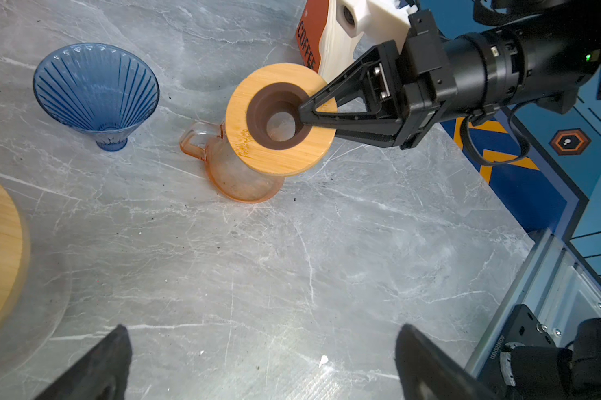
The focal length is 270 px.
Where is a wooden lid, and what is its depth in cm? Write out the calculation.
Pixel: (273, 91)
Edges: (267, 65), (289, 175)
Apparent size = √((289 − 267)² + (175 − 65)²) = 112 px
True size ≈ 9.6 cm
Distance from the camera = focal length × true size ÷ apparent size = 270 × 9.6 ÷ 112 = 23.1 cm
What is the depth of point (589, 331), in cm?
29.1
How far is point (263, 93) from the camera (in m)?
0.25
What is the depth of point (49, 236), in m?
0.25
